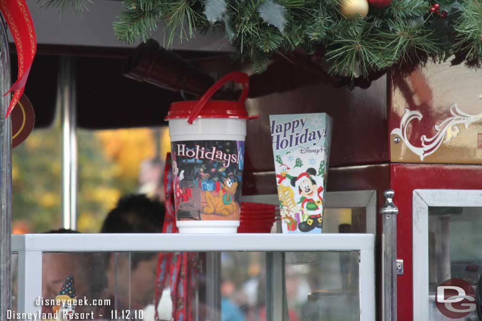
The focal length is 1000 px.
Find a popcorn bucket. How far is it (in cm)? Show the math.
Position in the image: (212, 158)
Endpoints: (204, 232), (220, 79)
Size in the image = sqrt((220 - 204)^2 + (232 - 79)^2) = 154 px
True size ≈ 25.6 cm
Depth = focal length * true size / size in the image = 1000 * 25.6 / 154 = 166.2 cm
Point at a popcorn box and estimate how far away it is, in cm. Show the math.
Position in the image: (301, 168)
Endpoints: (301, 114), (302, 232)
Size in the image = sqrt((302 - 301)^2 + (232 - 114)^2) = 118 px
True size ≈ 20.1 cm
Depth = focal length * true size / size in the image = 1000 * 20.1 / 118 = 170.3 cm
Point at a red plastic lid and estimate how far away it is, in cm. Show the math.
Position in the image: (214, 105)
Endpoints: (164, 118), (246, 92)
Size in the image = sqrt((246 - 164)^2 + (118 - 92)^2) = 86 px
True size ≈ 14.4 cm
Depth = focal length * true size / size in the image = 1000 * 14.4 / 86 = 167.4 cm
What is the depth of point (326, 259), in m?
1.73
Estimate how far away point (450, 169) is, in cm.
177.7
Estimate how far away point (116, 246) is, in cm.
160.8
